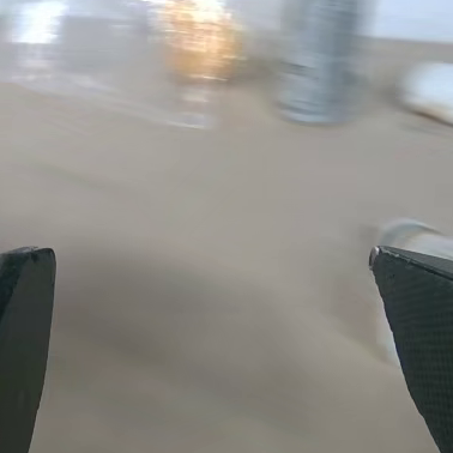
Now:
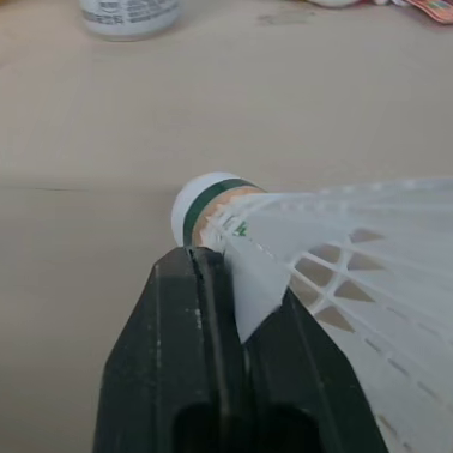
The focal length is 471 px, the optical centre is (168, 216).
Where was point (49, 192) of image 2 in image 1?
[273, 206]
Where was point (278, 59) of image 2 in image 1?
[413, 154]
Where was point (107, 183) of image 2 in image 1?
[307, 207]
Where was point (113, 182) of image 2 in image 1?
[311, 207]
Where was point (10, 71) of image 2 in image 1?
[228, 131]
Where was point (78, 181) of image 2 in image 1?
[289, 203]
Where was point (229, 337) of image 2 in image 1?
on the gripper
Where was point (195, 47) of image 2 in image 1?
[355, 137]
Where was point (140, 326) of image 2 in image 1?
on the gripper
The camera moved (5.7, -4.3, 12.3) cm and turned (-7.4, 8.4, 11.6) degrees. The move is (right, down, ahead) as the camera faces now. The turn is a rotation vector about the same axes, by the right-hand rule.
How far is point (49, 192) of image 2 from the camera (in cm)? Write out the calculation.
Match in image 1: (273, 206)
Lens distortion: small
Without the rotation = (273, 206) rotated by (7.4, -8.4, -11.6) degrees = (193, 132)
Disparity in x = 193 − 49 = 144 px
Pixels from centre = 193 − 168 = 25 px
Depth = (focal length × move right − pixels from centre × move ahead) ÷ disparity = (471 × 5.7 − 25 × 12.3) ÷ 144 = (2684.7 − 307.5) ÷ 144 = 2377.2 ÷ 144 = 16.5 cm
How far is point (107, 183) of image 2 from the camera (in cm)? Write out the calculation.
Match in image 1: (307, 207)
Lens distortion: small
Without the rotation = (307, 207) rotated by (7.4, -8.4, -11.6) degrees = (226, 127)
Disparity in x = 226 − 107 = 119 px
Pixels from centre = 226 − 168 = 58 px
Depth = (focal length × move right − pixels from centre × move ahead) ÷ disparity = (471 × 5.7 − 58 × 12.3) ÷ 119 = (2684.7 − 713.4) ÷ 119 = 1971.3 ÷ 119 = 16.6 cm
